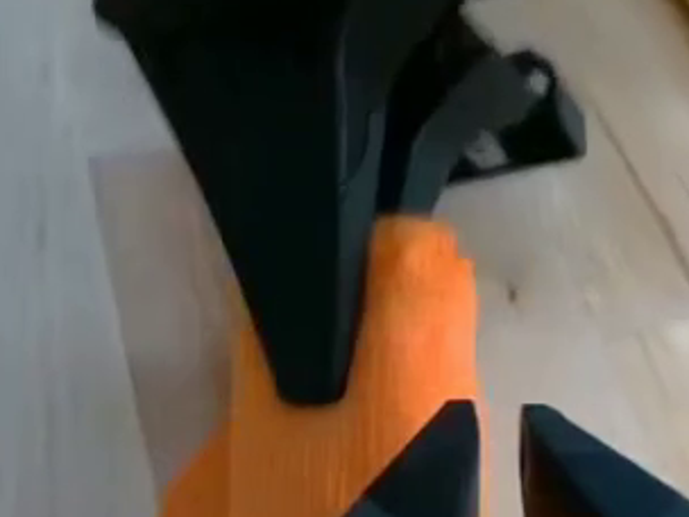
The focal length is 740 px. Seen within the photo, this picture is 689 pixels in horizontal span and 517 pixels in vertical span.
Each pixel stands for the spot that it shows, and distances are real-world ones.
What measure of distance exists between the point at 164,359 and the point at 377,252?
0.078 meters

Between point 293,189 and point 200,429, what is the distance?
8.0 cm

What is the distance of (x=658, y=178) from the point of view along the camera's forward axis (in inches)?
10.11

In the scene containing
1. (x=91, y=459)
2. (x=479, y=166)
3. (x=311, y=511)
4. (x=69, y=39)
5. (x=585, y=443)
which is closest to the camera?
(x=585, y=443)

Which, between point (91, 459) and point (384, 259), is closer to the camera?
point (384, 259)

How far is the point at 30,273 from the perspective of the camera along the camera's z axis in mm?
201

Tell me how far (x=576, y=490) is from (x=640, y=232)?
0.188 metres

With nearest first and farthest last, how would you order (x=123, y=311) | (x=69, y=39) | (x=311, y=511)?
(x=311, y=511) < (x=123, y=311) < (x=69, y=39)

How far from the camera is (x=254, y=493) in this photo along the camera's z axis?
125mm

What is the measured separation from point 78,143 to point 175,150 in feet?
0.088

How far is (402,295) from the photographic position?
5.39 inches

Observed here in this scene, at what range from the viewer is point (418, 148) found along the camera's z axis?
156 mm

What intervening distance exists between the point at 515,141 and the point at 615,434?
0.089 m

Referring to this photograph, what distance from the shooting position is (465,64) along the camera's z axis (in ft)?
0.513

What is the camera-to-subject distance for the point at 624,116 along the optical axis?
0.270m

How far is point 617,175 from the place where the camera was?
0.254 metres

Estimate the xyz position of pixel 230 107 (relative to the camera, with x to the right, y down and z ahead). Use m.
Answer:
(-0.020, -0.027, 0.137)

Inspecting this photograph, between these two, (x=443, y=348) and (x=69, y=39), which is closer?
(x=443, y=348)

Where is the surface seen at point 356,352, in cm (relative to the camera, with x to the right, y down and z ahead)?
(0.3, 1.7, 13.3)

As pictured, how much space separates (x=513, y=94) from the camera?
17.8cm

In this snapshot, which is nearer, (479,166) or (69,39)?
(479,166)

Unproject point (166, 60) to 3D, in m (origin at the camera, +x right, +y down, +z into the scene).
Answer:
(-0.032, -0.036, 0.143)

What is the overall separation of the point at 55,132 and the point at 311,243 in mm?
127
